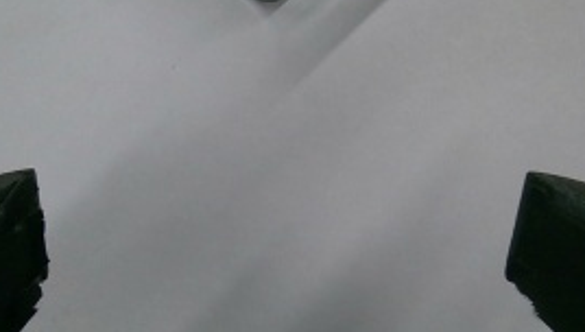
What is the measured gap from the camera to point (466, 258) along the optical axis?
0.467 ft

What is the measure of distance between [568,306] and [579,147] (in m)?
0.089

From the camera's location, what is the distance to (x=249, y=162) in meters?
0.153

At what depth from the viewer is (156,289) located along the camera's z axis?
0.138m

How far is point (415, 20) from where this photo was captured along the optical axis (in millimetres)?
173

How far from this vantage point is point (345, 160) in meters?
0.153

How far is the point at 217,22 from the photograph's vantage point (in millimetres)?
172

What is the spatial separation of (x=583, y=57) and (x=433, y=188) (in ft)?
0.229

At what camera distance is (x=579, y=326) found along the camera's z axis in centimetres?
8.1

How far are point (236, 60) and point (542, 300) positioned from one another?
11.9cm

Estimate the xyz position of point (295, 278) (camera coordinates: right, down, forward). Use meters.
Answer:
(0.001, 0.033, 0.139)

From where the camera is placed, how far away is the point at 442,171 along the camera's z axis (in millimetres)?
152

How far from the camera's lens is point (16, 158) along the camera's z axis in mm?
153

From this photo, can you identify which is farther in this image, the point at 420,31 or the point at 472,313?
the point at 420,31

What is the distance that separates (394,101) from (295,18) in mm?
47

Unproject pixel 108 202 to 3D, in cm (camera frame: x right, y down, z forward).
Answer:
(-6.0, 1.2, 14.8)

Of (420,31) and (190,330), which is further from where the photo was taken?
(420,31)

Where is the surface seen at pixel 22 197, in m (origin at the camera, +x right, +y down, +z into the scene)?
(-0.047, 0.005, 0.077)

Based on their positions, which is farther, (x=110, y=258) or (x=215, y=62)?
(x=215, y=62)

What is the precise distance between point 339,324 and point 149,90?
0.099 meters

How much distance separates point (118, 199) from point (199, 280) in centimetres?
3.8
